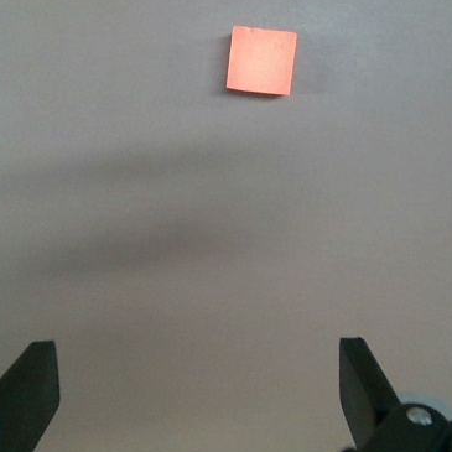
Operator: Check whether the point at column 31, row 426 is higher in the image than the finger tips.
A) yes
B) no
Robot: B)
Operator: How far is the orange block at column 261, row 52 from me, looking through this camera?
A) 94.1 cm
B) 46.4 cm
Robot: B)
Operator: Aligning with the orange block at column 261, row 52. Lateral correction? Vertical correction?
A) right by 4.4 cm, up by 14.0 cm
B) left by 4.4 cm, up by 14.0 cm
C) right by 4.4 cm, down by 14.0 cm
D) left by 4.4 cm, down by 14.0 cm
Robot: A)
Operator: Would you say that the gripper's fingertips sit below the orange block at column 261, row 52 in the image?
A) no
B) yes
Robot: B)
